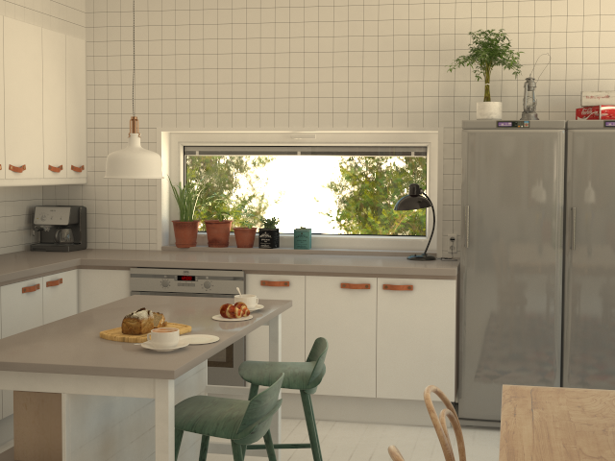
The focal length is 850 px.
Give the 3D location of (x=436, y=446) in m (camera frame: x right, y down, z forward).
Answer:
(0.69, 1.16, 4.57)

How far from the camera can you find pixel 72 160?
222 inches

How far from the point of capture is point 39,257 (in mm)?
5276

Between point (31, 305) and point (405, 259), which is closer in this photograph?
point (31, 305)

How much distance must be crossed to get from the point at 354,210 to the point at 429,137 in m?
0.69

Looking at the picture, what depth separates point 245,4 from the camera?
18.0ft

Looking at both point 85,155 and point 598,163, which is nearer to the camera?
point 598,163

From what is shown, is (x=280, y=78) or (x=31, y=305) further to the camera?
(x=280, y=78)

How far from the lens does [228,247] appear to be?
5.68 metres

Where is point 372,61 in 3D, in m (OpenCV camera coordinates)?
(0.41, -1.06, 5.33)

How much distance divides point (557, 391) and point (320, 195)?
3072 mm

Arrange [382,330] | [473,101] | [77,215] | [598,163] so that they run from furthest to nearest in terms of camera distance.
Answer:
1. [77,215]
2. [473,101]
3. [382,330]
4. [598,163]

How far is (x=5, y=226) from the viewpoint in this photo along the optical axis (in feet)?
18.1

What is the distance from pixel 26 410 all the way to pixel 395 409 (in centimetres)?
248

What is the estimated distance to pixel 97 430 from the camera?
302cm

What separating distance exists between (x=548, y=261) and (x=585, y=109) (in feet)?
2.96

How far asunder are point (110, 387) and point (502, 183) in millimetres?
2680

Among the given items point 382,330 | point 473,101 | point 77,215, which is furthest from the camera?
point 77,215

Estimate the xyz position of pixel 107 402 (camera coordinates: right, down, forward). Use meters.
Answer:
(-0.71, 0.61, 3.08)

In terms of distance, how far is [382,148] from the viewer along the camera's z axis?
5534 millimetres

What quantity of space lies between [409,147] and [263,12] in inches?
50.5

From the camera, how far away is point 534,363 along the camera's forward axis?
4.72 meters

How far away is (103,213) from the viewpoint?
19.1ft
